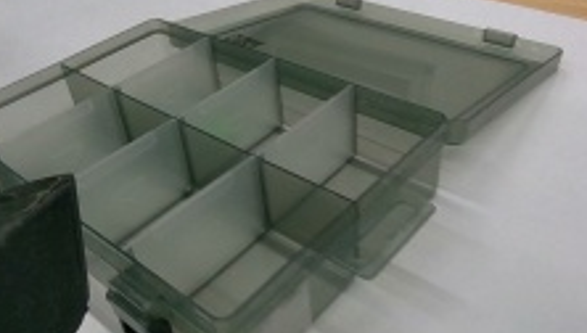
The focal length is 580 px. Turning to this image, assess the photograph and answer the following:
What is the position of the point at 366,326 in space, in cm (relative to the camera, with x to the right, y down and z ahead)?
(2.6, 5.7, 20.7)

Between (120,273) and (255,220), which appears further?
(255,220)

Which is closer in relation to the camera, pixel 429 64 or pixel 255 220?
pixel 255 220

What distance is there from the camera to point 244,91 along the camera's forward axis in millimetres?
276

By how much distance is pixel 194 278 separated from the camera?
221mm

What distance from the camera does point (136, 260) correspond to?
18.4 cm

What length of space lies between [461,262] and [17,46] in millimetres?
363

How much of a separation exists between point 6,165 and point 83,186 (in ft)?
0.16

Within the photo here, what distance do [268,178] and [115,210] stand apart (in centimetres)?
6.8

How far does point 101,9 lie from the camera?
1.546 feet

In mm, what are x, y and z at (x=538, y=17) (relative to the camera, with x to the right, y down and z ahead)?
(168, -103, 386)

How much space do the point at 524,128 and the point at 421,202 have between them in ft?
0.38

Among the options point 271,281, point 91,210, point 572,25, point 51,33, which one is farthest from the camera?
point 51,33

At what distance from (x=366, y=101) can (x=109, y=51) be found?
0.15 m

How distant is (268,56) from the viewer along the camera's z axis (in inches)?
11.51

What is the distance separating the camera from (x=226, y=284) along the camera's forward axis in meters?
0.23

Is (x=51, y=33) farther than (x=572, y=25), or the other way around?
(x=51, y=33)

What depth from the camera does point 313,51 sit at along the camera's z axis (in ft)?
1.21

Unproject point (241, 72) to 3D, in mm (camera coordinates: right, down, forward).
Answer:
(-28, -52, 320)

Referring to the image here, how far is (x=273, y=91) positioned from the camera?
293 millimetres

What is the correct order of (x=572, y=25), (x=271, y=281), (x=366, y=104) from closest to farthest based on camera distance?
(x=271, y=281), (x=366, y=104), (x=572, y=25)

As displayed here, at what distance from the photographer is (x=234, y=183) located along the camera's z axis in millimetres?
218

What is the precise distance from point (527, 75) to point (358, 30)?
12.4 centimetres
